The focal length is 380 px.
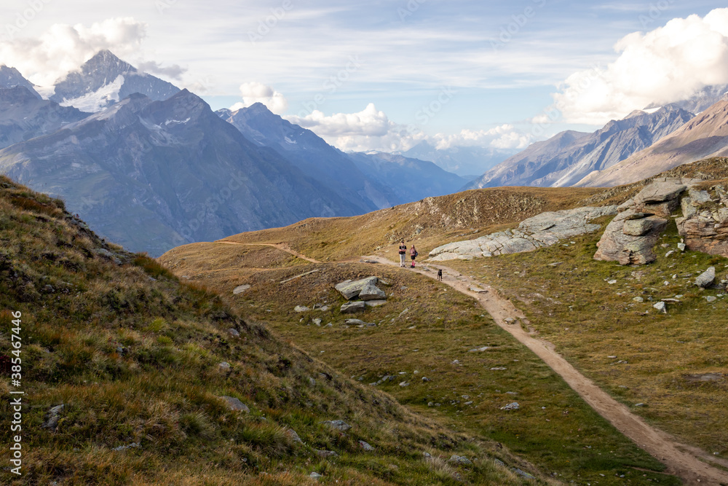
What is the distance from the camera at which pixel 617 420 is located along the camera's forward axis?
1784 cm

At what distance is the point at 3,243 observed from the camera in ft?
40.9

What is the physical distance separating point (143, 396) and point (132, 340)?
309 centimetres

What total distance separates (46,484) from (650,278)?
39.5m

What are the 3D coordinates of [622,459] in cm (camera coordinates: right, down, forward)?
(1036, 868, 1512)

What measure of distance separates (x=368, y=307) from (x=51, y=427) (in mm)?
32994

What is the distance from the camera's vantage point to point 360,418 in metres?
13.8

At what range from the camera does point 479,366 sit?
25.0m

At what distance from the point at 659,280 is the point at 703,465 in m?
21.5

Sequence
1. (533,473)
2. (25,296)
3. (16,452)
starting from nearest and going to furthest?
(16,452)
(25,296)
(533,473)

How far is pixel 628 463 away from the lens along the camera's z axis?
48.7 ft

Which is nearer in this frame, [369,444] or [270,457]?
[270,457]

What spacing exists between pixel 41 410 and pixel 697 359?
29.5m

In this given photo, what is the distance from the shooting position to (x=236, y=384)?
1171cm

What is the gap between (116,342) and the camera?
1059cm

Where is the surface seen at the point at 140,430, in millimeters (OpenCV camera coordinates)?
(-4508, 3782, 7586)

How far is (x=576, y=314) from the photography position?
31125 mm

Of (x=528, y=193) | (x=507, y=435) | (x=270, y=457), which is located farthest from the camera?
(x=528, y=193)

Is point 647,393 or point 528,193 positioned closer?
point 647,393

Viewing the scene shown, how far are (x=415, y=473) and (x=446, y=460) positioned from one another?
7.19 feet

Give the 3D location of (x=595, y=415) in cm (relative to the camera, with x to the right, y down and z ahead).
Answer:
(1128, 842, 1839)

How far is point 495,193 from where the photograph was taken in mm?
77250

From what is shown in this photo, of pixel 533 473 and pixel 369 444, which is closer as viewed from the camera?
pixel 369 444
